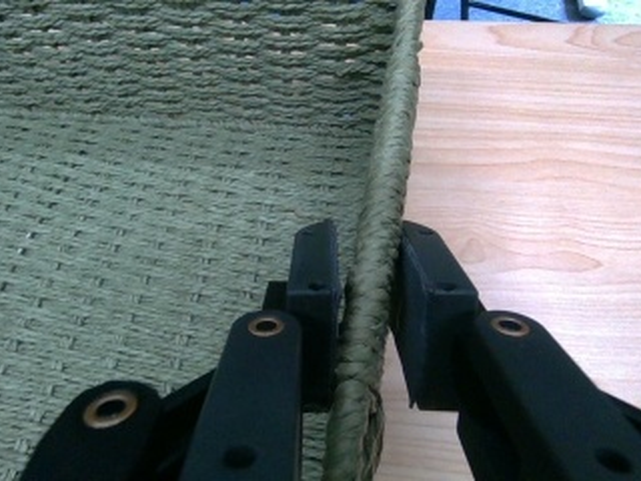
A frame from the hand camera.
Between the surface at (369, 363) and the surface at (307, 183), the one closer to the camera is the surface at (369, 363).
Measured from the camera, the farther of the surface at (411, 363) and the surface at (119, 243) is the surface at (119, 243).
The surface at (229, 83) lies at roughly 23.3 cm from the camera.
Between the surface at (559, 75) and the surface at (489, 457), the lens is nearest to the surface at (489, 457).
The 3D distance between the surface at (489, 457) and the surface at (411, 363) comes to 2.2 cm.
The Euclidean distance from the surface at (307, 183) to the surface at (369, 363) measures 16.5 cm.
